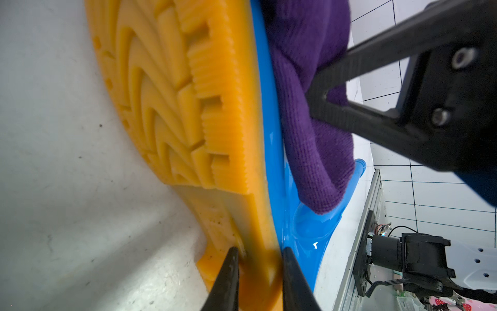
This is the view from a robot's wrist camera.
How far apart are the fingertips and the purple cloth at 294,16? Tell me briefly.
0.101 m, roughly.

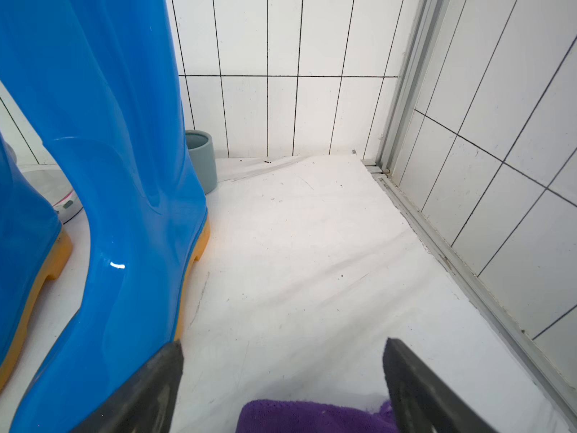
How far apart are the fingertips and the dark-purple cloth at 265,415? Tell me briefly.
0.092 m, roughly.

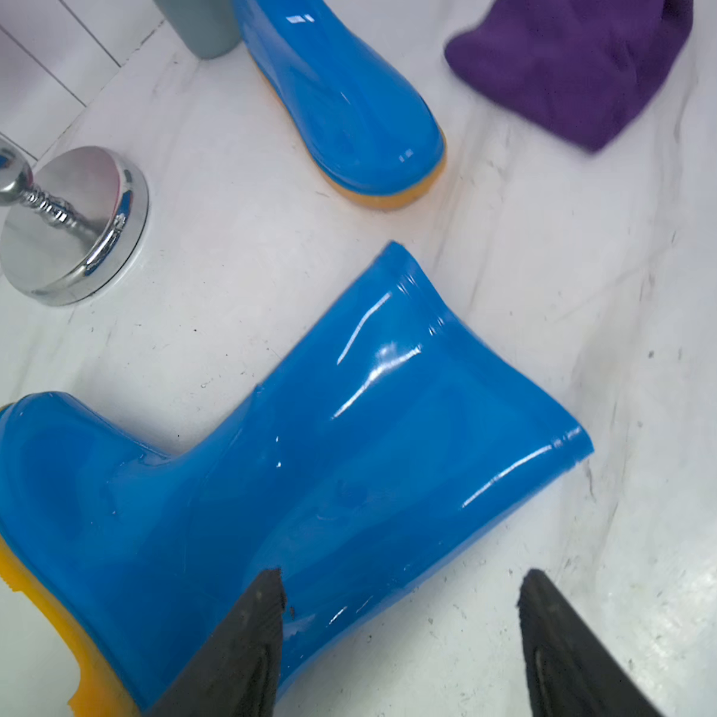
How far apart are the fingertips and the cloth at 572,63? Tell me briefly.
0.306 m, roughly.

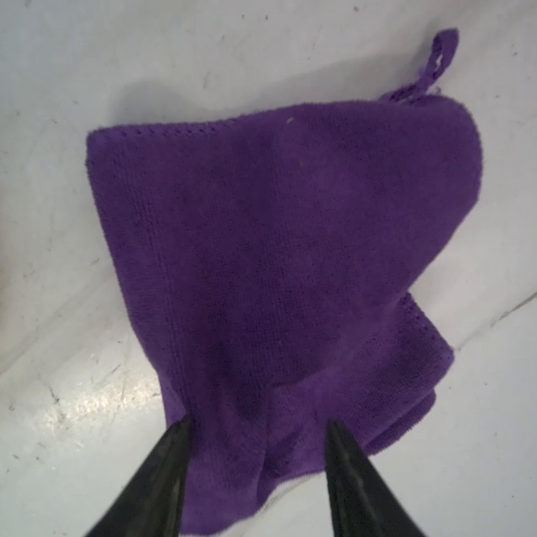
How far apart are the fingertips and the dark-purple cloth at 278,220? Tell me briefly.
0.065 m, roughly.

